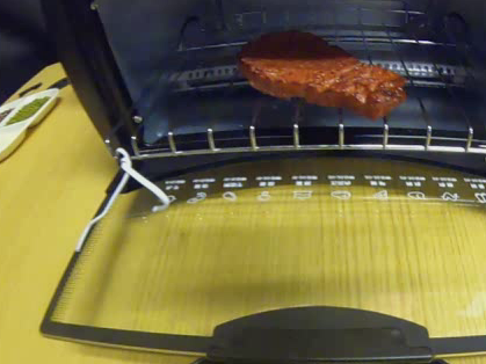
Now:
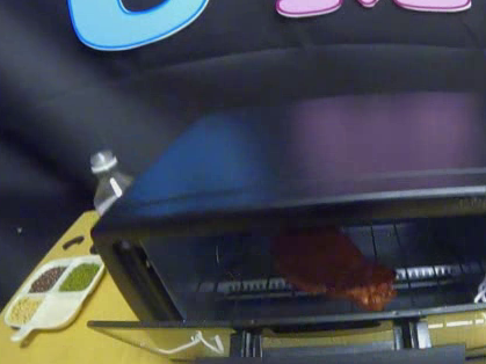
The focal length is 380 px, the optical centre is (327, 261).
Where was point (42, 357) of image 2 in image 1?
out of view
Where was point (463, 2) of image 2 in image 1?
out of view
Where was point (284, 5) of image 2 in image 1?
out of view
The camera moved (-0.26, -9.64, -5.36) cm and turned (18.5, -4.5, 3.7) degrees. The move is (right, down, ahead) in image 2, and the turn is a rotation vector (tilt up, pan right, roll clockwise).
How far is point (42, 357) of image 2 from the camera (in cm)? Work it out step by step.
Match in image 1: out of view, so can't triangulate
Depth by eye ≈ 36.4 cm
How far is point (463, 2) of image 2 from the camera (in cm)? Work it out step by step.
Match in image 1: out of view, so can't triangulate
Depth by eye ≈ 52.2 cm
